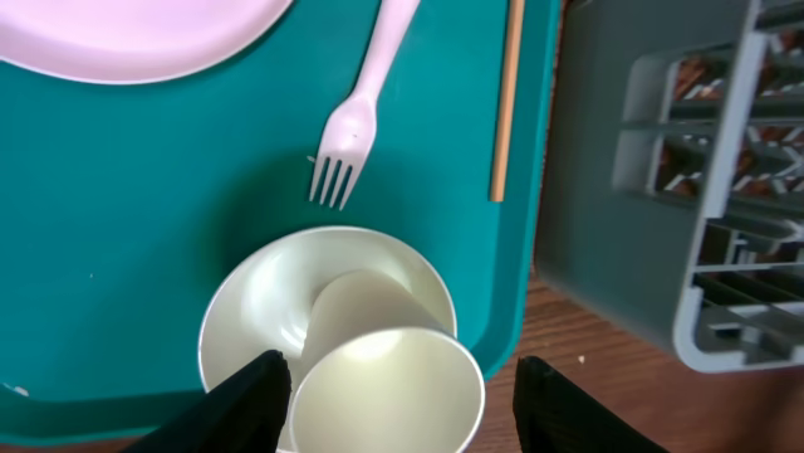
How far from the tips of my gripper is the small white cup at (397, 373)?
Around 0.118 meters.
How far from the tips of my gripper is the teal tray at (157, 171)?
Around 0.167 meters.
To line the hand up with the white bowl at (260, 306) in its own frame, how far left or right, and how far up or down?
Left 0.069 meters and down 0.050 meters.
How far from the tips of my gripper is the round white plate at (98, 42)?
Around 0.189 meters.
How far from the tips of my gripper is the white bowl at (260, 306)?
Around 0.125 meters.
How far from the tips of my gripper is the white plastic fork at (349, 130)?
Around 0.140 meters.
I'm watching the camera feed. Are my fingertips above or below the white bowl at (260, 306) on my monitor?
Below.
